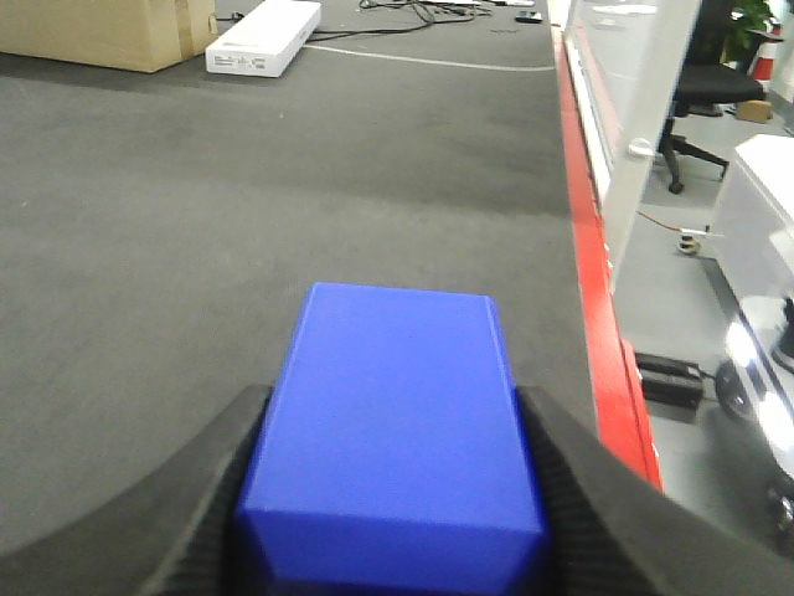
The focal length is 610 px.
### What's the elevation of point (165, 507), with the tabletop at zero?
0.251 m

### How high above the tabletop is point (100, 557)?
0.253 m

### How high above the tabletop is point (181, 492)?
0.249 m

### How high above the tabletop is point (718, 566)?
0.257 m

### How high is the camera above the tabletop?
0.321 m

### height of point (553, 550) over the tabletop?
0.240 m

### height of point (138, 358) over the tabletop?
0.000 m

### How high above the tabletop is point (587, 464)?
0.249 m

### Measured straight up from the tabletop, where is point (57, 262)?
0.000 m

